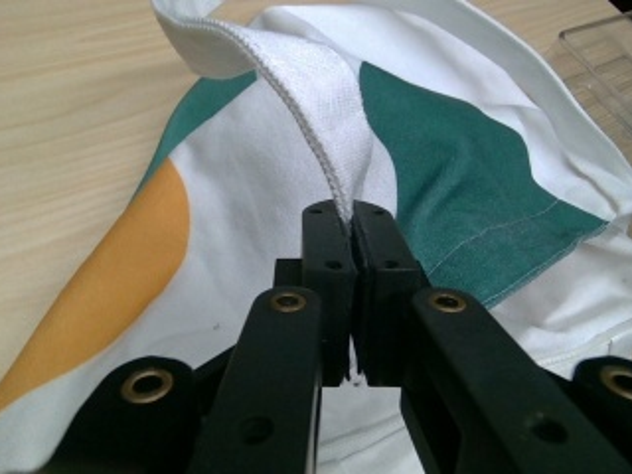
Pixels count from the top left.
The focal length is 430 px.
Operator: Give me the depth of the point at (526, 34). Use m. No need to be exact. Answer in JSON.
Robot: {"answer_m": 0.44}
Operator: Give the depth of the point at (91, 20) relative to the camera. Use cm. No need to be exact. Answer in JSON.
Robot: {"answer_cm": 29}
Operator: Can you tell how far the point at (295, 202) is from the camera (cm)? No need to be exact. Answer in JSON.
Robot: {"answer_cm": 22}
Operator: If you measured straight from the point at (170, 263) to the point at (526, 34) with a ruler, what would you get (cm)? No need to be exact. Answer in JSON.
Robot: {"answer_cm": 43}
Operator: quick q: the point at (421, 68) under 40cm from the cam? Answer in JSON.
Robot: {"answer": true}
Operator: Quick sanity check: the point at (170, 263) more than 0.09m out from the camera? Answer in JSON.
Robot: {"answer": true}
